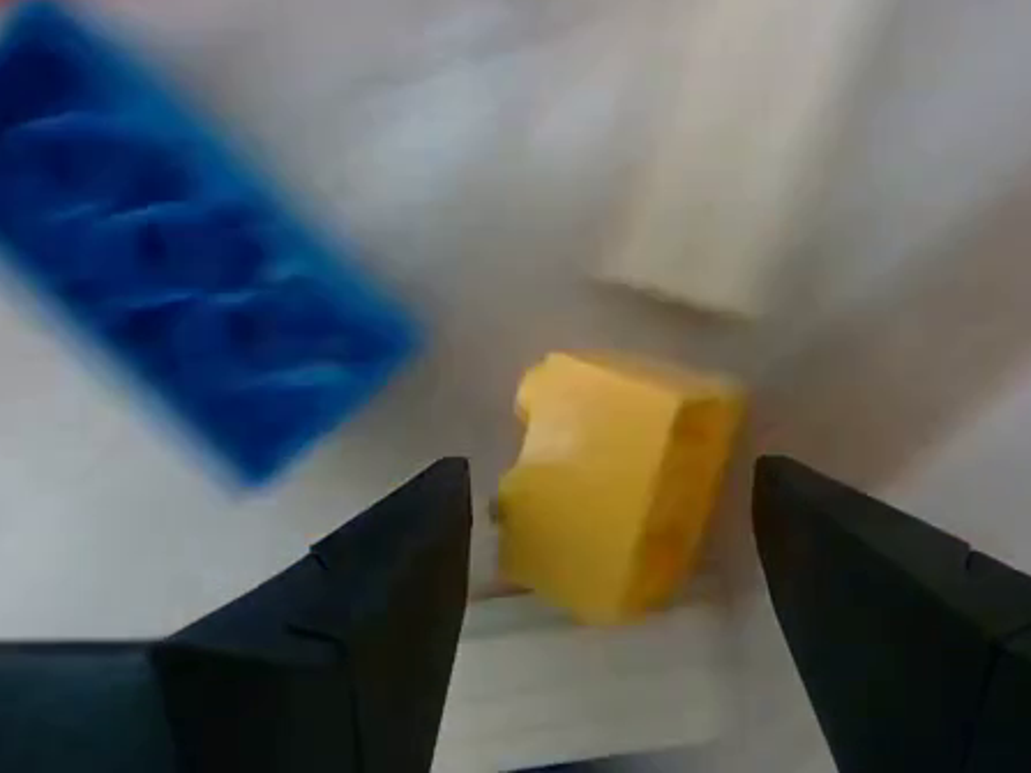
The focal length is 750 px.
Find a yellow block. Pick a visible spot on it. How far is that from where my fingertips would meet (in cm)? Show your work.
Where the fingertips would meet: pixel (611, 495), depth ≈ 11.0 cm
Yellow block: pixel (616, 478), depth ≈ 9.6 cm
Ahead = object depth − fingertip depth = 9.6 − 11.0 = -1.4 cm
Right of the fingertips ≈ 0.0 cm
Down from the fingertips ≈ -0.4 cm
Distance = √(ahead² + right² + down²) = √((-1.4)² + 0.0² + (-0.4)²) = 1.5 cm
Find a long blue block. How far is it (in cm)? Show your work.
Pixel: (146, 229)
Edge pixels: (79, 325), (235, 157)
Apparent size = √((235 − 79)² + (325 − 157)²) = 229 px
True size ≈ 3.1 cm
Depth = focal length × true size ÷ apparent size = 750 × 3.1 ÷ 229 = 10.2 cm
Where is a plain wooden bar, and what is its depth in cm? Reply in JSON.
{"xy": [743, 128], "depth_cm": 10.9}
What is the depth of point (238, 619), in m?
0.062
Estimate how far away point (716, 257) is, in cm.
11.2
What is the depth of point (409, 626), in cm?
7.4
